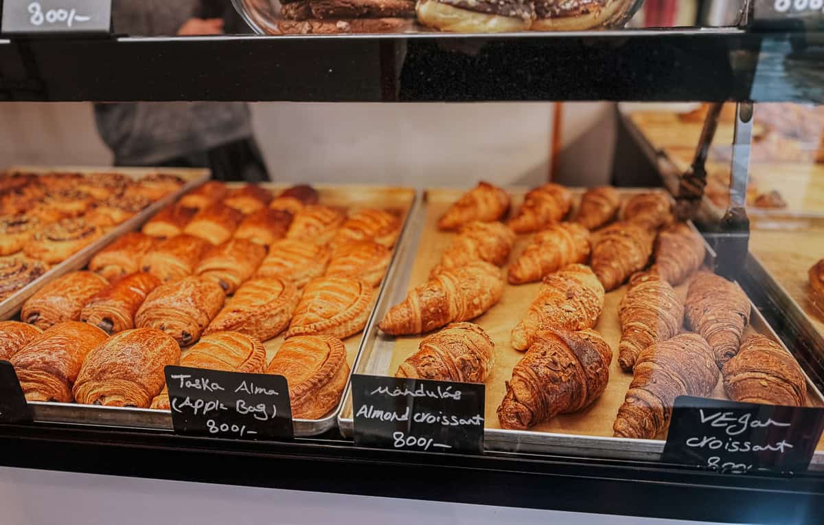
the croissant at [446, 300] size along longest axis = 138 millimeters
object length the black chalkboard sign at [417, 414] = 107 millimeters
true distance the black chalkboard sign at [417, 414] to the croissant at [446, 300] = 208 millimeters
